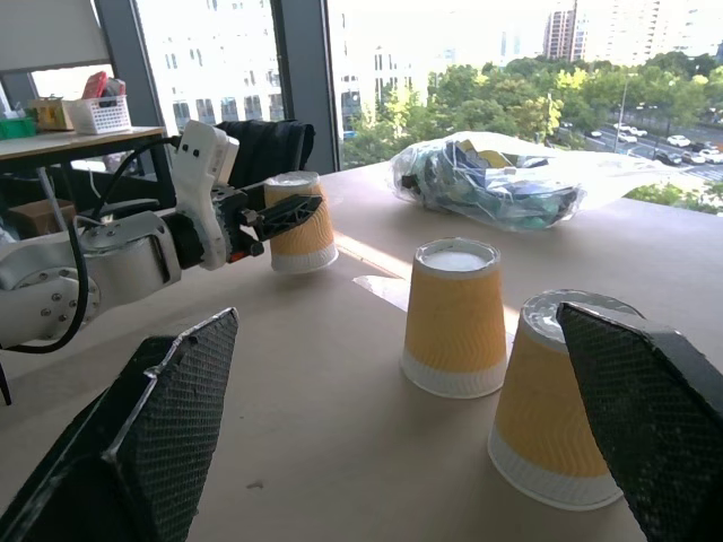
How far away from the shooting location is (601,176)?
0.505 meters

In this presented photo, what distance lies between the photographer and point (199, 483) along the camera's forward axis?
79mm

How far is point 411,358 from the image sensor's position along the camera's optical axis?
0.303 m

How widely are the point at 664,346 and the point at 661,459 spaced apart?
1.7 centimetres

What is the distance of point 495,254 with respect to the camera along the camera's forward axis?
0.907 feet

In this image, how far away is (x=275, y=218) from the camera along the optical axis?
0.406 metres

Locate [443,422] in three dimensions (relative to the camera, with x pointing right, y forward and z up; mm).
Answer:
(53, 268, -91)

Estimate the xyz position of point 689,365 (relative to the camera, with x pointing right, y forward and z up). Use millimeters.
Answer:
(51, 67, -14)

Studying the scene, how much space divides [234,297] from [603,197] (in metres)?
0.435

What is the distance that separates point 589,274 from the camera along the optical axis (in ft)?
1.381

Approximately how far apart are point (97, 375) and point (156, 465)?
0.315 meters

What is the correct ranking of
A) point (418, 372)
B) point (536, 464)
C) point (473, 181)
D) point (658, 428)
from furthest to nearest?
1. point (473, 181)
2. point (418, 372)
3. point (536, 464)
4. point (658, 428)

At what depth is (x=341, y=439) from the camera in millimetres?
264

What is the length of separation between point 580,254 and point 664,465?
44.3 centimetres

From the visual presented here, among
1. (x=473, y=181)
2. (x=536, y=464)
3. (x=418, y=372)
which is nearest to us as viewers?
(x=536, y=464)

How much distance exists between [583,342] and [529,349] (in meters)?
0.132

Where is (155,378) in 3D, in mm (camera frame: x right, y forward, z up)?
(-30, 67, -16)

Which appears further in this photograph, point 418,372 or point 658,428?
point 418,372

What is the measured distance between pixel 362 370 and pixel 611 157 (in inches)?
17.71

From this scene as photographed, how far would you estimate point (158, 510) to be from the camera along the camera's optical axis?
6.5 centimetres

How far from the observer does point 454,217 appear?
60.5 cm

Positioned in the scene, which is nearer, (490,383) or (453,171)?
(490,383)

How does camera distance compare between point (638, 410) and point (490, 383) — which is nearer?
point (638, 410)
